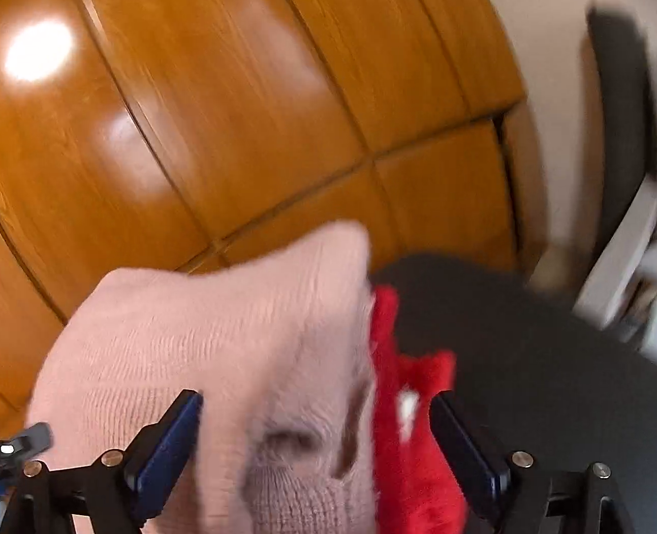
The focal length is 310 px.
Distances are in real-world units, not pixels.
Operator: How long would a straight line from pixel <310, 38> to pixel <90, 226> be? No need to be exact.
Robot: 0.55 m
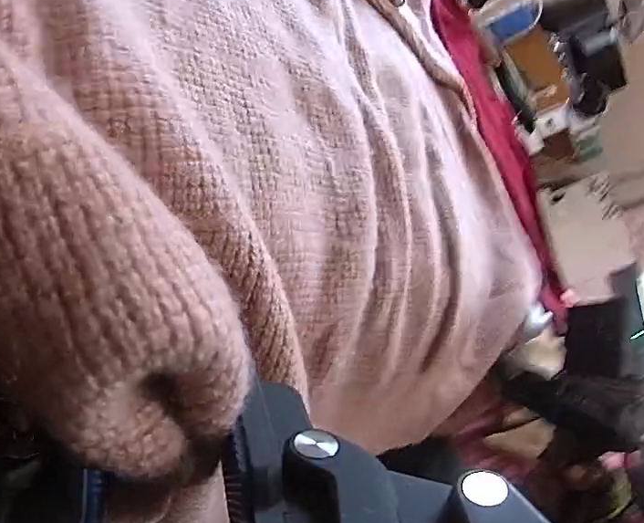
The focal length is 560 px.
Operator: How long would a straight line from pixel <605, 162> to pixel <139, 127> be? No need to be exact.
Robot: 3.34 m
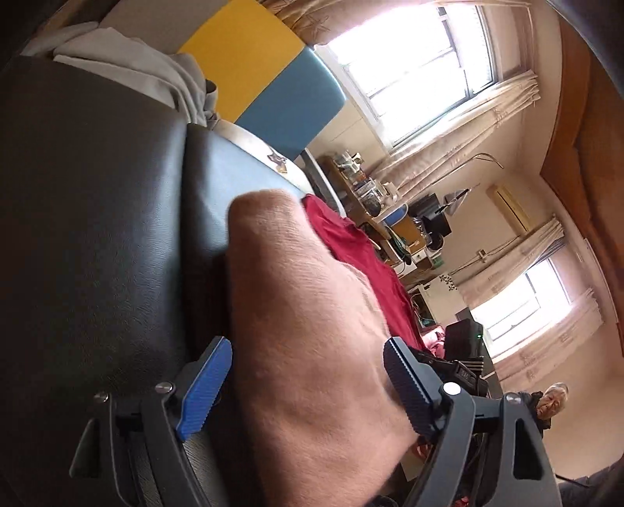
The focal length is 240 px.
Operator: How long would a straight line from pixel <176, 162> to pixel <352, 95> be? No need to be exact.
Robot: 1.37 m
